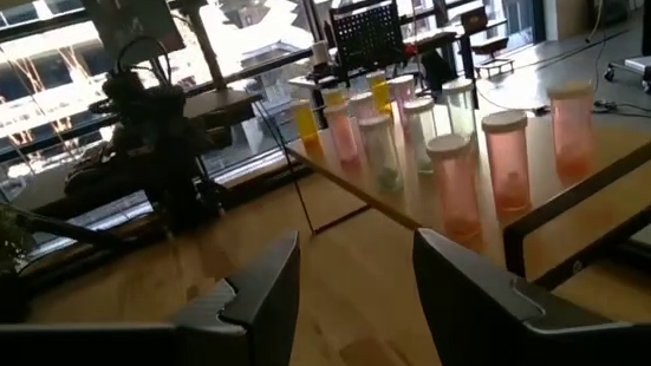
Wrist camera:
**Which is at less depth: the point at (351,156) or the point at (431,10)?**
the point at (351,156)

**what is distance of the point at (438,334) to the camera
Measure in cm. Roughly is fine.**
around 9 centimeters

**Report the point-to-point distance between the point at (431,10) and the point at (31,7). Measure in cm. Roughly is fine.**
around 385 centimeters

**If I'm looking through this camera, how far away is the point at (40,158) (cm)? Roughly is fine.**
around 339 centimeters

